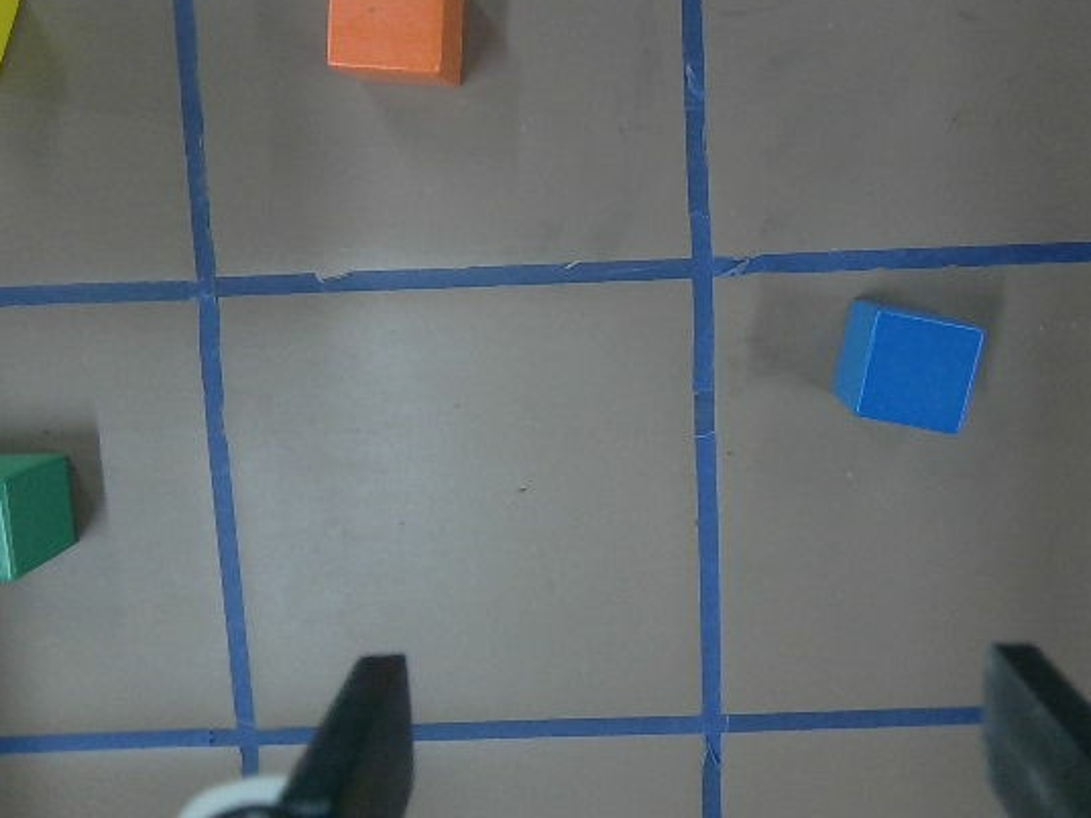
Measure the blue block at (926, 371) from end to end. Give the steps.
True size ~ 6.1 cm
Edges: (841, 354), (973, 381)
Apparent size = sqrt((973 - 841)**2 + (381 - 354)**2) = 135 px
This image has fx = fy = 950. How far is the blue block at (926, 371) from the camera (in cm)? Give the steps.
Depth = focal length * true size / apparent size = 950 * 6.1 / 135 = 42.9 cm
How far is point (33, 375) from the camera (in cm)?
47.6
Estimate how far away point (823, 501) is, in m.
0.478
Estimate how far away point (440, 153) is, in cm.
45.9
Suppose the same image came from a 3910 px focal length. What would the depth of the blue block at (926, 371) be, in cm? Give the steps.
Depth = focal length * true size / apparent size = 3910 * 6.1 / 135 = 176.7 cm
